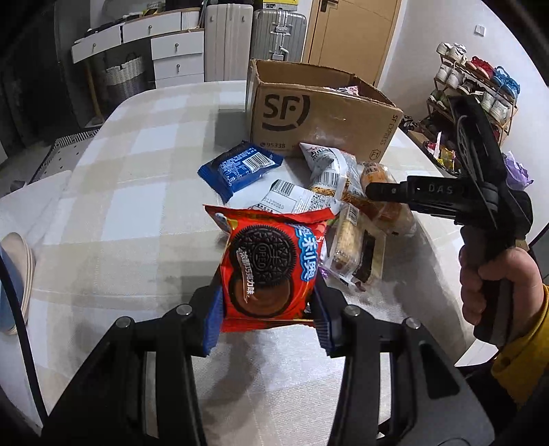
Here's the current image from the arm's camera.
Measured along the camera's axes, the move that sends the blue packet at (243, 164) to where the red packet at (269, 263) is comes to 0.030 m right, 0.081 m down and 0.132 m back.
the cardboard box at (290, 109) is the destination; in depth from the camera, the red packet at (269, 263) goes farther
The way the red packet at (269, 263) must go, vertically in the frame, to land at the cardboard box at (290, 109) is up.
